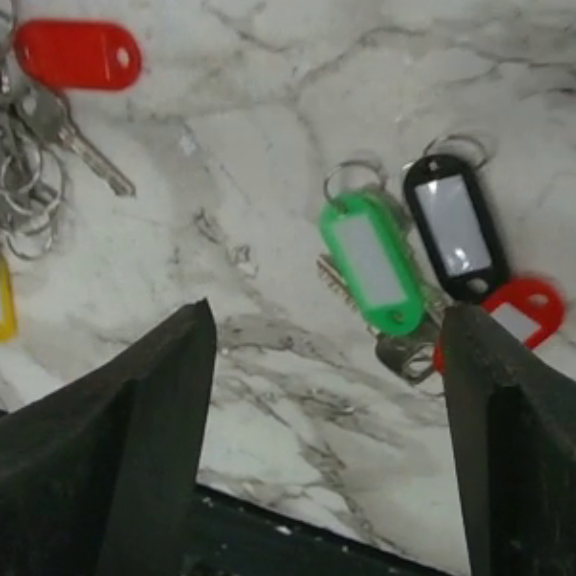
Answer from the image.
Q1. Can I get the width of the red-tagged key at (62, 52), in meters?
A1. 0.022 m

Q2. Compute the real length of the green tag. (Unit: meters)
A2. 0.049 m

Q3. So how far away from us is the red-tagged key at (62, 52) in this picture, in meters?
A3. 0.245 m

